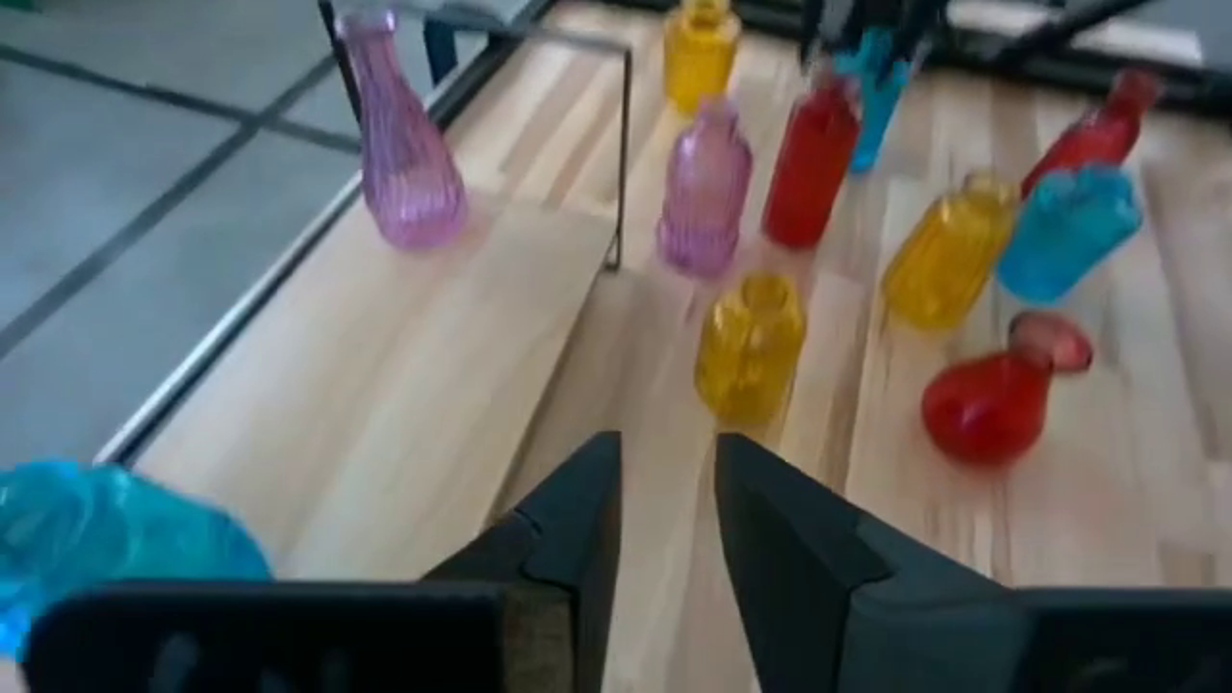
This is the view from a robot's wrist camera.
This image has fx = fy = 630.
Prompt: What width must the gripper clear to close on the pink vase at (713, 156), in cm?
Response: Approximately 5.6 centimeters.

Prompt: What width must the gripper clear to close on the yellow vase at (934, 280), in cm?
Response: Approximately 5.7 centimeters.

Prompt: Which is at a greater distance from the camera, the red vase at (986, 397) or the pink vase at (713, 156)?
Response: The pink vase lies farther out.

Prompt: What's the depth to the yellow vase at (934, 280), in cm?
Response: Depth: 43.5 centimeters.

Prompt: Give the true size of the pink vase at (713, 156) along its longest axis. Answer in cm.
Response: Maybe 13.1 centimeters.

Prompt: The yellow vase at (934, 280): how long, in cm?
Response: It comes to about 11.1 centimeters.

